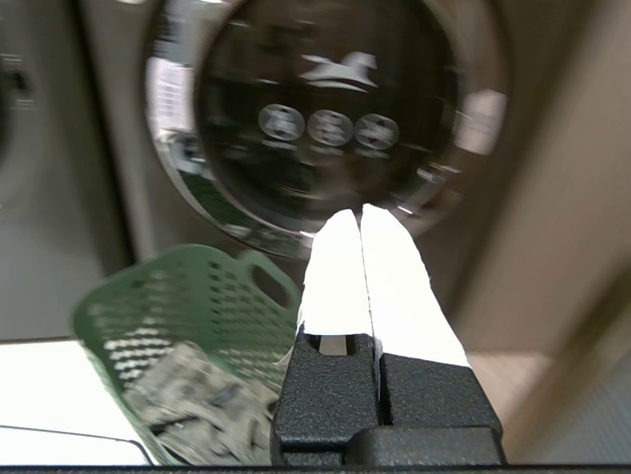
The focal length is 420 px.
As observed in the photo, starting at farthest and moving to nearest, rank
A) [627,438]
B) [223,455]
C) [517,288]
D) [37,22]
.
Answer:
[517,288] → [223,455] → [37,22] → [627,438]

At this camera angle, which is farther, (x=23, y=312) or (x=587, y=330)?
(x=23, y=312)

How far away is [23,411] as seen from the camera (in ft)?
2.778

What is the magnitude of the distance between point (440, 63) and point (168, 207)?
500 millimetres

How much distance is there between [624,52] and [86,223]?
915mm

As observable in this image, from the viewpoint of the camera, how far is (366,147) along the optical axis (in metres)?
0.695

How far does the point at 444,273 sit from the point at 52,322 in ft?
2.792

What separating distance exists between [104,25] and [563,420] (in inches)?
29.66

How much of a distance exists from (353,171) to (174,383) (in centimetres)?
52.2

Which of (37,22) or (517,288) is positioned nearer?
(37,22)

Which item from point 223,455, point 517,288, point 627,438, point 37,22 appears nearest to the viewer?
point 627,438

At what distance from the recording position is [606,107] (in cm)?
64.9

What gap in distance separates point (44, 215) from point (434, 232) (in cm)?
71.4

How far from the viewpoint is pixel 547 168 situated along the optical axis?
2.382ft

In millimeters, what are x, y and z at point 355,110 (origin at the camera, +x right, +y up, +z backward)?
(61, 194, -657)

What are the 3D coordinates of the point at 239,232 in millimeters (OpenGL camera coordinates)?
(-135, 8, -772)

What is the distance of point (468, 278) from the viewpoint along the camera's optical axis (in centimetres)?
90.4

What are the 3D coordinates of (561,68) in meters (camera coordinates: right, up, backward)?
(0.382, 0.262, -0.655)

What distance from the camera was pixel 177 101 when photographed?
62.7 cm

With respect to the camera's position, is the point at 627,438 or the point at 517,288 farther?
the point at 517,288

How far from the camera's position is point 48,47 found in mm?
610

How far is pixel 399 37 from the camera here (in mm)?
598

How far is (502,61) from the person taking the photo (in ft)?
2.060
